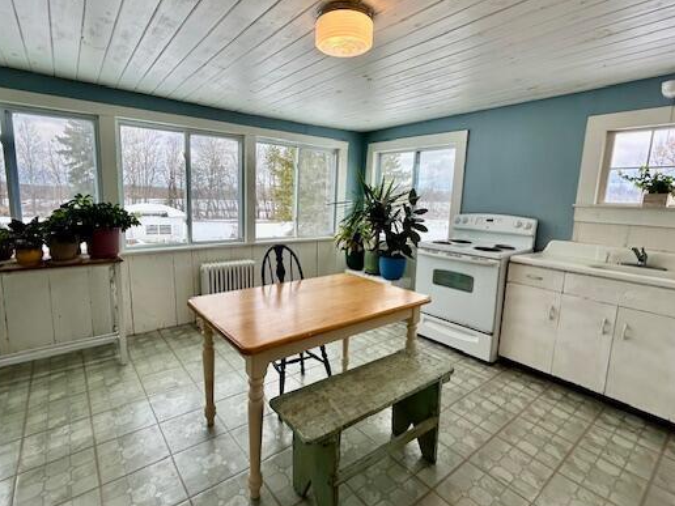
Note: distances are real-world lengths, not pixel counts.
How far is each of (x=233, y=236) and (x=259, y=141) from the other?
1.11 m

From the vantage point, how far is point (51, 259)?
2.34m

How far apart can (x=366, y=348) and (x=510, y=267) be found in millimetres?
1394

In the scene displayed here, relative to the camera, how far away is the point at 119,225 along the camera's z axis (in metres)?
2.51

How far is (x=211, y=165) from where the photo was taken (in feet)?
11.3

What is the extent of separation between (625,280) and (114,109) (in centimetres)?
403

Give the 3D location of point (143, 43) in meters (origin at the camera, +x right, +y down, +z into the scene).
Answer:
(-1.14, -1.23, 1.88)

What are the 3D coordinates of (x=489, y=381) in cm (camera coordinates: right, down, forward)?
(115, 98, 264)

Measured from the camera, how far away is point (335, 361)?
2832 mm

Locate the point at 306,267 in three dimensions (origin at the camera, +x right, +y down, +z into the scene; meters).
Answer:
(-0.41, 0.18, 4.32)

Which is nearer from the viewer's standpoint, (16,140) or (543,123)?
(16,140)

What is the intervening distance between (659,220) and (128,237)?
4284mm

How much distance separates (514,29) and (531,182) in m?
1.69

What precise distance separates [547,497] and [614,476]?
1.47 feet

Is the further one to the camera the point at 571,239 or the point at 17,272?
the point at 571,239

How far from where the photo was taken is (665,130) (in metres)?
2.46

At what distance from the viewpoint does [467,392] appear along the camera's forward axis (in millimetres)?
2467

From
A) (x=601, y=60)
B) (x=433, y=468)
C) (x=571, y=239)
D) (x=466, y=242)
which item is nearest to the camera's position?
(x=433, y=468)

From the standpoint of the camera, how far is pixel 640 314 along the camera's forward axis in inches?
86.1

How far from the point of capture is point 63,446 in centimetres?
177

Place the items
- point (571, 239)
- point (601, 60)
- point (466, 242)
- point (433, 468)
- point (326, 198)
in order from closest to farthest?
point (433, 468), point (601, 60), point (571, 239), point (466, 242), point (326, 198)

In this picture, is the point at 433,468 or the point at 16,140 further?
the point at 16,140

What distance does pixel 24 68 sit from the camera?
2.31 m
